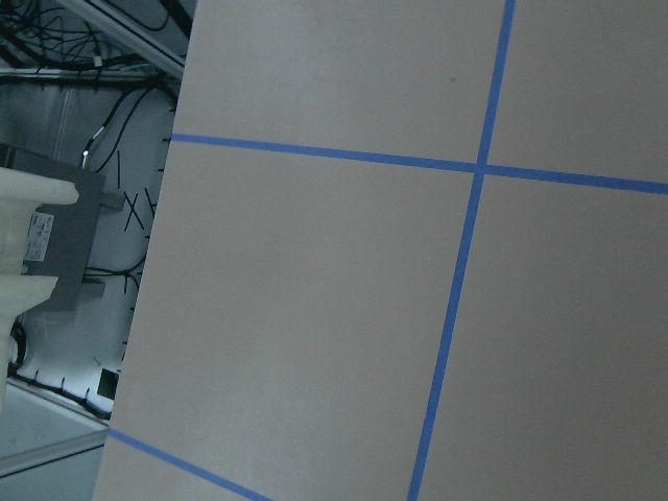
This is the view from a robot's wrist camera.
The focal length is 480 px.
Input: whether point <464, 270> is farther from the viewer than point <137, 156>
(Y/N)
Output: N
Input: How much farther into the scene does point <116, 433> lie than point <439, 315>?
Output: 136 mm behind.
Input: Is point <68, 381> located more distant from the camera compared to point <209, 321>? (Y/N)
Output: Y
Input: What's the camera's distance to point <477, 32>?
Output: Depth: 495 mm.
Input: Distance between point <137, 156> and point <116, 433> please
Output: I'd say 1172 mm.
